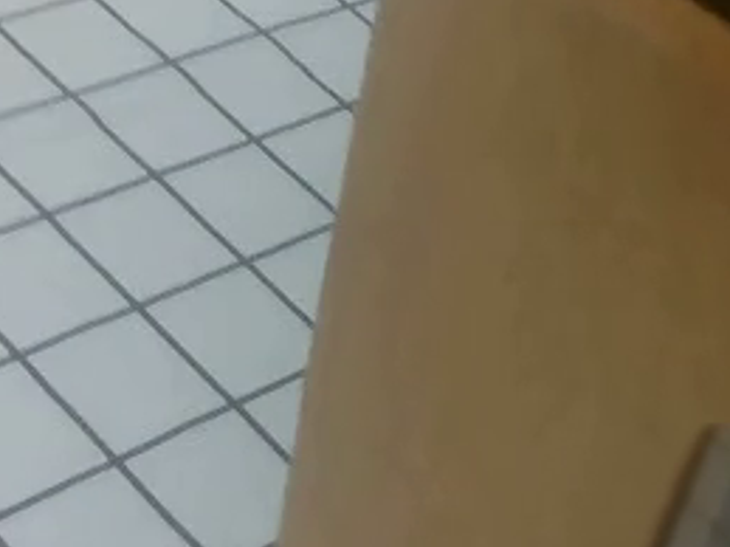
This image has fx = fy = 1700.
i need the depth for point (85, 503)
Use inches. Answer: 18.1 inches
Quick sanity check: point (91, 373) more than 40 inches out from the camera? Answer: no
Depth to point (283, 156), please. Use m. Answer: 0.580 metres
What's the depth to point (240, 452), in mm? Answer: 478 millimetres
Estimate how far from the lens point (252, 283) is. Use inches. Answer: 20.9 inches
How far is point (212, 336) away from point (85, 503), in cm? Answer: 7.4 centimetres
